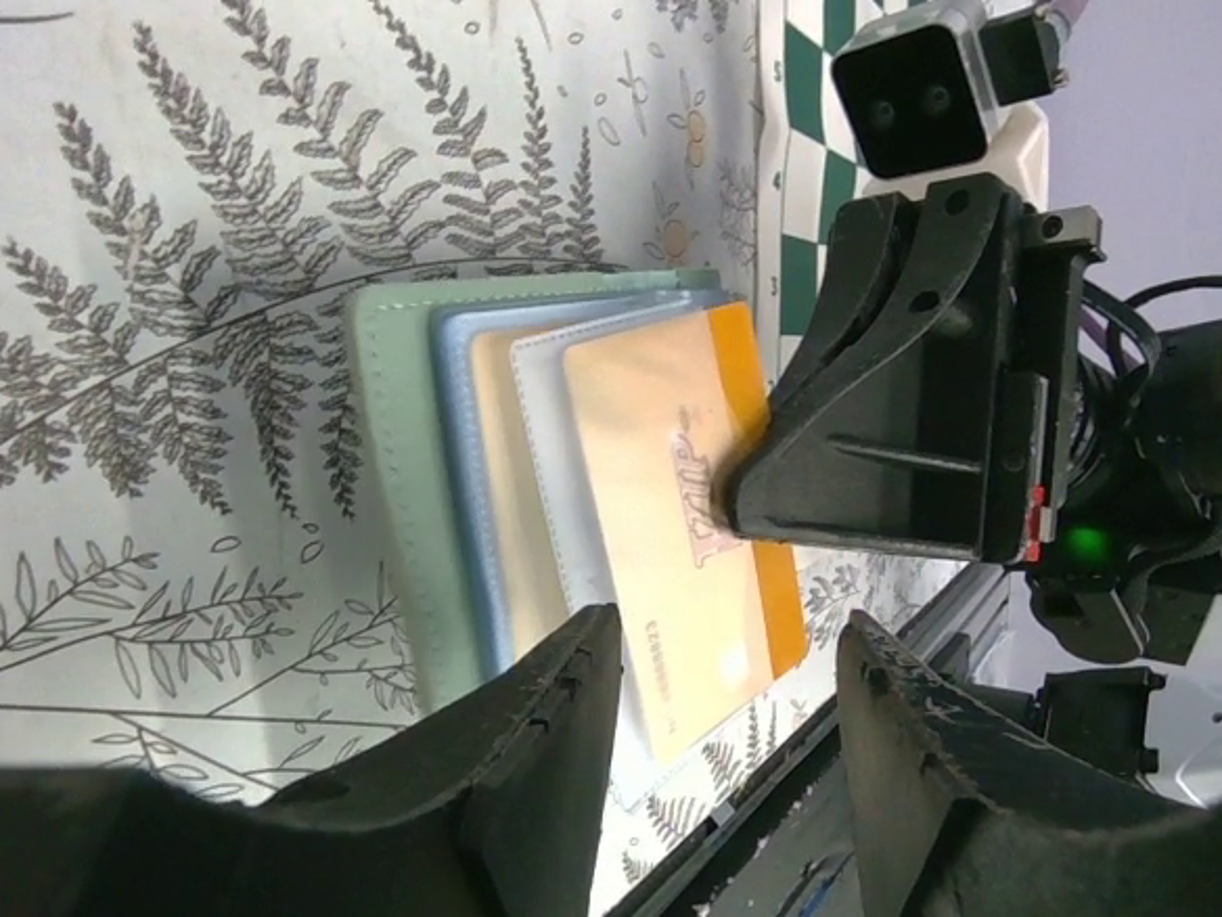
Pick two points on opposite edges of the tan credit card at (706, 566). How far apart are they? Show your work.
True size ≈ 8.6 cm
Endpoints: (653, 324), (737, 708)
Apparent size = √((737 − 653)² + (708 − 324)²) = 393 px
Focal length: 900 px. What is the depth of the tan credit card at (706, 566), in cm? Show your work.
Depth = focal length × true size / apparent size = 900 × 8.6 / 393 = 19.7 cm
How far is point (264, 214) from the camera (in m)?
0.149
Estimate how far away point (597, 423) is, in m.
0.166
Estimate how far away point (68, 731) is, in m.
0.129
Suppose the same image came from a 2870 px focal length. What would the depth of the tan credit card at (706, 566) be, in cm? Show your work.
Depth = focal length × true size / apparent size = 2870 × 8.6 / 393 = 62.8 cm
